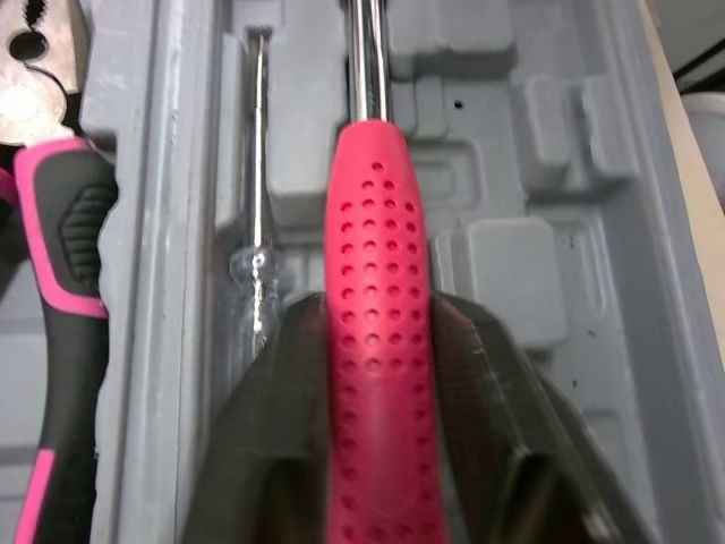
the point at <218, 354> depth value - 9 cm.
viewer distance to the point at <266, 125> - 11 cm.
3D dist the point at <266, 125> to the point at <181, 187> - 3 cm.
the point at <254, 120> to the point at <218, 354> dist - 6 cm.
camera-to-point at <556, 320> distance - 10 cm.
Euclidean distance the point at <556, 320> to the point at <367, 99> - 7 cm.
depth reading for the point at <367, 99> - 11 cm.
